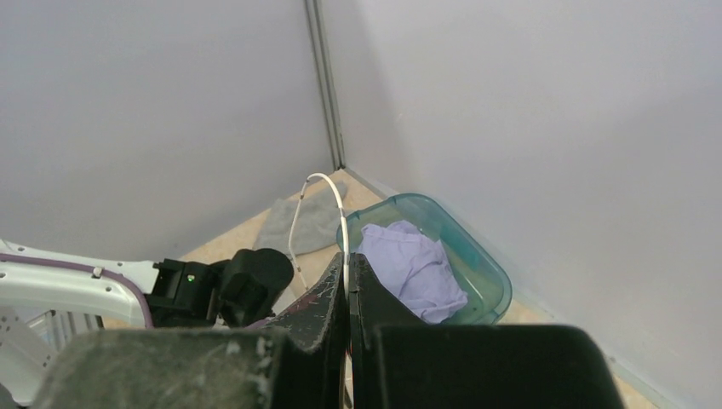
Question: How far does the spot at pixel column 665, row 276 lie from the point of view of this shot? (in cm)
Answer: Roughly 51.7 centimetres.

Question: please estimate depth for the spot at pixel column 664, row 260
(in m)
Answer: Roughly 0.508 metres.

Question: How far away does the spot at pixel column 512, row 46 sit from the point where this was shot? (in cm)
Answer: Roughly 53.8 centimetres.

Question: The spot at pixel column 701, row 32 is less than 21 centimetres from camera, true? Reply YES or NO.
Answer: NO.

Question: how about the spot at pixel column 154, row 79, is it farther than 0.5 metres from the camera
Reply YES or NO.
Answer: YES.

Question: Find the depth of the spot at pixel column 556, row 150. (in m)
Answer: Roughly 0.561 metres.

